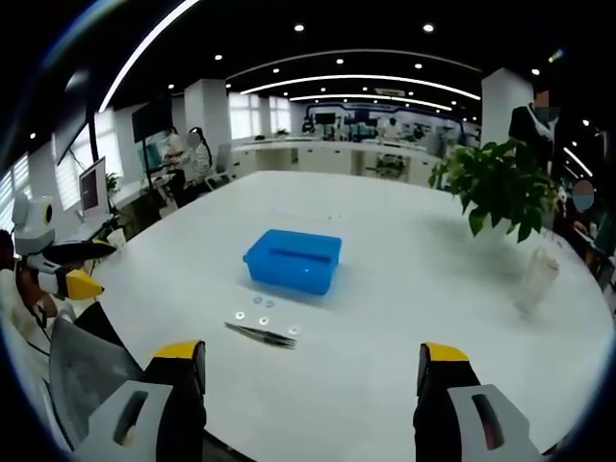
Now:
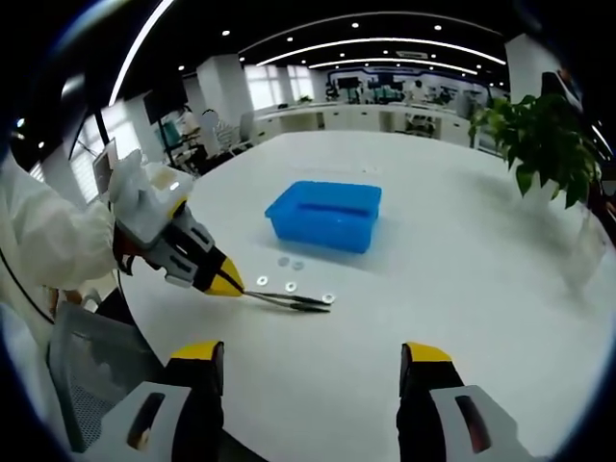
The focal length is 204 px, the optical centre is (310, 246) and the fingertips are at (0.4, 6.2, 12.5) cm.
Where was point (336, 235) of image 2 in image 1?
[302, 279]
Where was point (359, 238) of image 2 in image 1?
[321, 282]
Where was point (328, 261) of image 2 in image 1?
[295, 301]
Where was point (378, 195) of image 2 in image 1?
[339, 245]
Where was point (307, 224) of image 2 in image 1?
[278, 269]
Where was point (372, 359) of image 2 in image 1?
[334, 384]
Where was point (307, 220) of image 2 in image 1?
[278, 266]
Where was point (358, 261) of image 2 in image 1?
[320, 302]
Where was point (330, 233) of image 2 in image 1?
[297, 277]
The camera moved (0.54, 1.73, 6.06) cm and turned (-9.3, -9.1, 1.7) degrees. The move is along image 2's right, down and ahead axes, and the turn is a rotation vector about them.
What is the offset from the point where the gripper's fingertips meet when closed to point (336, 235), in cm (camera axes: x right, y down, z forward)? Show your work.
Match in image 1: (302, 279)
Lens distortion: too large to triangulate
Depth by eye ≈ 28.8 cm
Right of the camera = (x - centre x) * depth / focal length = (336 - 310) * 28.8 / 204 = 3.7 cm
Down from the camera = (y - centre y) * depth / focal length = (235 - 246) * 28.8 / 204 = -1.6 cm
Offset = (right, down, depth) - fingertips = (3.7, -1.6, 28.8) - (0.4, 6.2, 12.5) = (3.3, -7.8, 16.3) cm
Between the fingers? no
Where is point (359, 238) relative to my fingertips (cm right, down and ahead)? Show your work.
Match in image 1: (321, 282)
Lens distortion: too large to triangulate
Depth by eye ≈ 27.2 cm
Right of the camera = (x - centre x) * depth / focal length = (359 - 310) * 27.2 / 204 = 6.5 cm
Down from the camera = (y - centre y) * depth / focal length = (238 - 246) * 27.2 / 204 = -1.1 cm
Offset = (right, down, depth) - fingertips = (6.5, -1.1, 27.2) - (0.4, 6.2, 12.5) = (6.1, -7.3, 14.7) cm
Between the fingers? no
